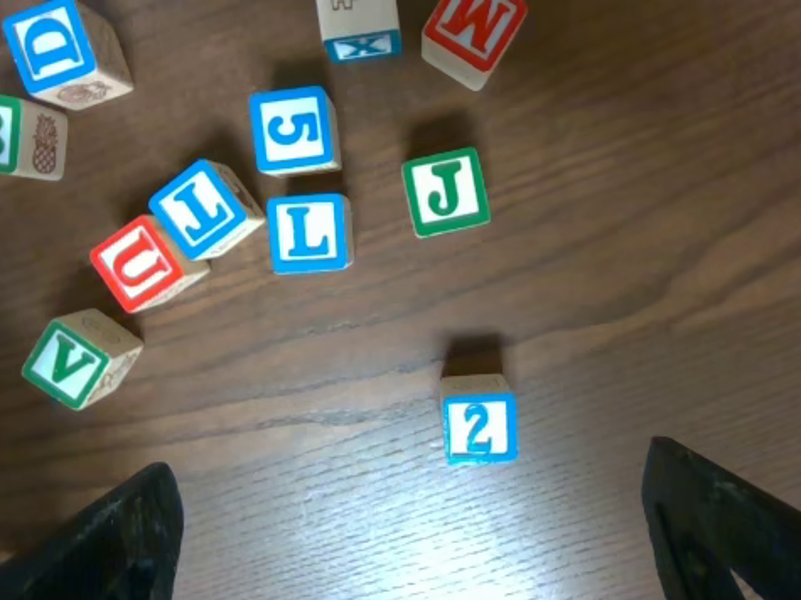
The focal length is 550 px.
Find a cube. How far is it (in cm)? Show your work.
Position in the image: (61, 39)
Edges: (19, 71), (115, 39)
Apparent span = sqrt((115 - 19)^2 + (71 - 39)^2) = 101 px
Real span ≈ 3.9 cm
Distance from the camera = focal length * real span / apparent span = 550 * 3.9 / 101 = 21.2 cm
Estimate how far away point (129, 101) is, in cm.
24.2
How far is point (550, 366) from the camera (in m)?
0.251
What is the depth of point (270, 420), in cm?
25.9
